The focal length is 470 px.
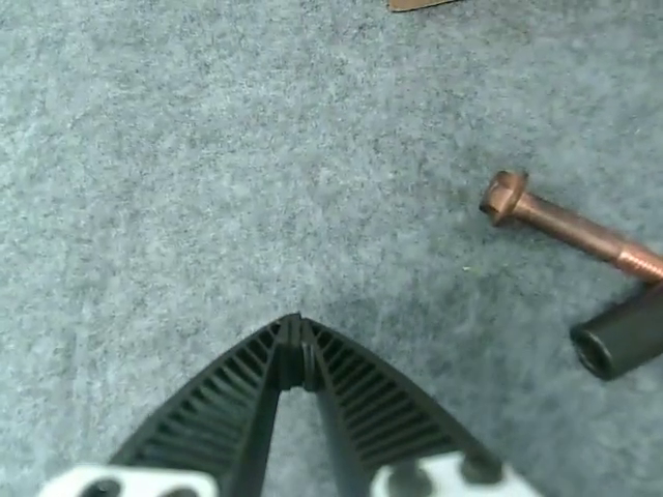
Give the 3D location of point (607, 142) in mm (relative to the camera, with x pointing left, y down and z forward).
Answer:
(-104, -40, 175)

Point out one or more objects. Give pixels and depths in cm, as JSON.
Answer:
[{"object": "tabletop", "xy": [188, 155], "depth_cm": 18.9}]

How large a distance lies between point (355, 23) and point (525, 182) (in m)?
0.11

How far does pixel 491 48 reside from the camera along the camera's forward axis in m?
0.20

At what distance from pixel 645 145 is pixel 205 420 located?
0.18 m

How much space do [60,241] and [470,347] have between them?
15.6 centimetres

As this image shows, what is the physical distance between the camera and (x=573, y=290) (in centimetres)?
15.7

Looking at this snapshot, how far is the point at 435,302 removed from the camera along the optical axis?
15.9 cm

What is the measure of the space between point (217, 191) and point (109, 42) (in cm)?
9.6

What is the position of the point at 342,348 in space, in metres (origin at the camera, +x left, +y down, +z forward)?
(-0.003, 0.024, 0.113)

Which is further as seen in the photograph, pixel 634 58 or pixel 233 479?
pixel 634 58

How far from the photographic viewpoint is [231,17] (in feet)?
0.70

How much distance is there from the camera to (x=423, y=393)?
0.10m

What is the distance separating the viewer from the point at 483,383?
14.9 cm

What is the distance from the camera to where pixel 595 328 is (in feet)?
0.46

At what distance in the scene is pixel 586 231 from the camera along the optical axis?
0.504ft

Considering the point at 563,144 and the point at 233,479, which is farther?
the point at 563,144

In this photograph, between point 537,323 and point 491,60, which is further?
point 491,60
